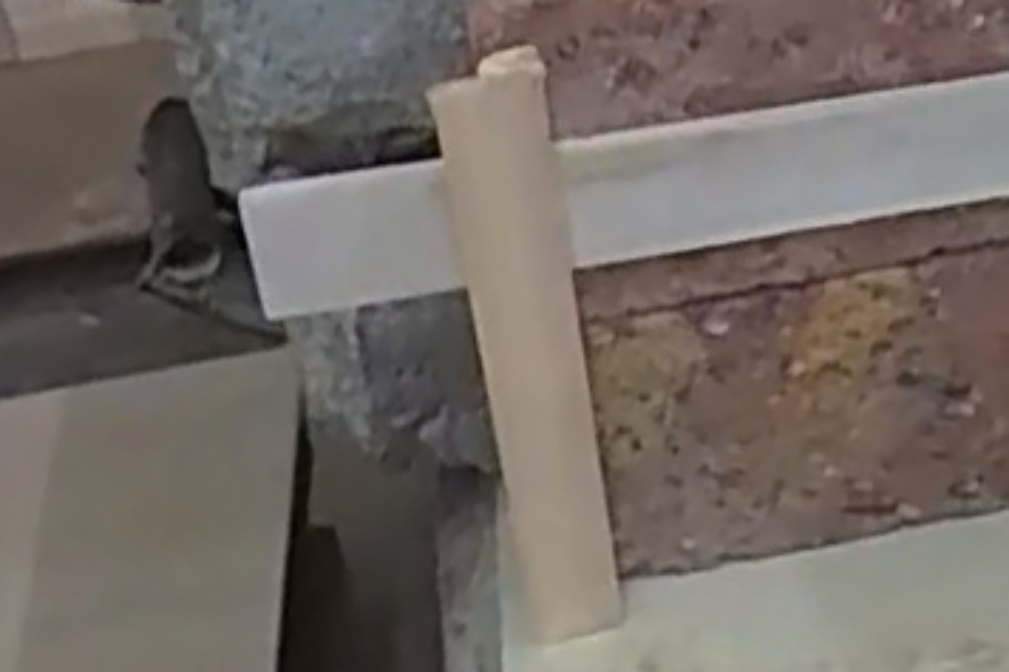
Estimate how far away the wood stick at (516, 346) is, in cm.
46.6
